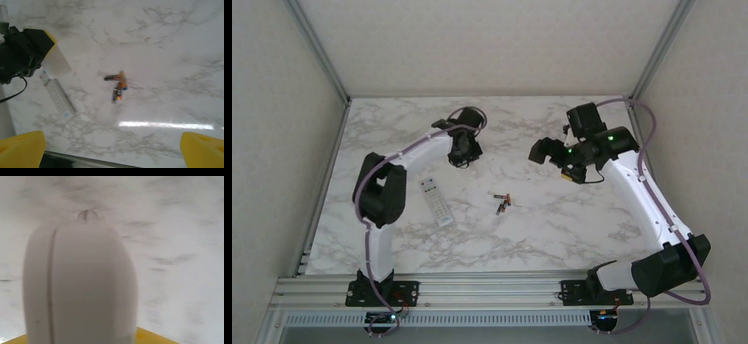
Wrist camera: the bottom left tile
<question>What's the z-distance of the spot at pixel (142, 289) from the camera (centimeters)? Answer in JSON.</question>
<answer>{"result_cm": 16.9}</answer>
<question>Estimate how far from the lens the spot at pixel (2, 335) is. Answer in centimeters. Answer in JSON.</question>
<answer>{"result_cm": 14.5}</answer>
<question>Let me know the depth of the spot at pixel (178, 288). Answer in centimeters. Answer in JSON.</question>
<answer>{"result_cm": 17.8}</answer>
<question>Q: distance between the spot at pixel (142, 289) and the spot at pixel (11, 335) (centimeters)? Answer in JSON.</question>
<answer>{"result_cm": 9.3}</answer>
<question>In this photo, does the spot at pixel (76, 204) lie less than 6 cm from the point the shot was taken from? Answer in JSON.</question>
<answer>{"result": false}</answer>
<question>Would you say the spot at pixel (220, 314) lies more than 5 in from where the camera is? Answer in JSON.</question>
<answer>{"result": true}</answer>
